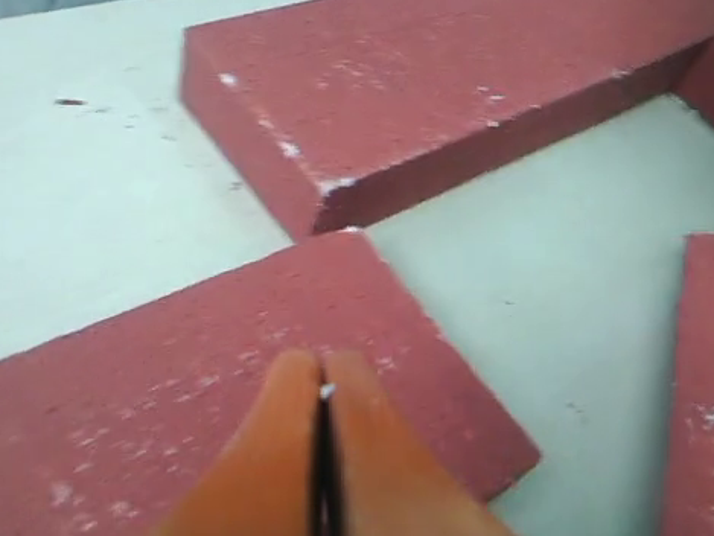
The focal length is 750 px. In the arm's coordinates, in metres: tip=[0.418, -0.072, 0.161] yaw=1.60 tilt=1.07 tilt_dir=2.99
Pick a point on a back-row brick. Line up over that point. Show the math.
Back-row brick: pixel (469, 61)
Going straight down, the gripper lands: below the image
Error right in the image ≈ 0.131 m
Error up in the image ≈ 0.276 m
Image right, in the arm's axes = (cos(yaw), sin(yaw)) = (cos(1.60), sin(1.60)) = (-0.029, 1.000)
Image up, in the arm's axes = (-sin(yaw), cos(yaw)) = (-1.000, -0.029)
Move = error right × image right + error up × image up = 0.131 × (-0.029, 1.000) + 0.276 × (-1.000, -0.029) = (-0.280, 0.123) m
Goal = tip + move = (0.418, -0.072) + (-0.280, 0.123) = (0.138, 0.051) m
Distance to move = √((-0.280)² + 0.123²) = 0.306 m
Lined up to begin with (within 0.02 m)? 0.306 ≥ 0.02, so no
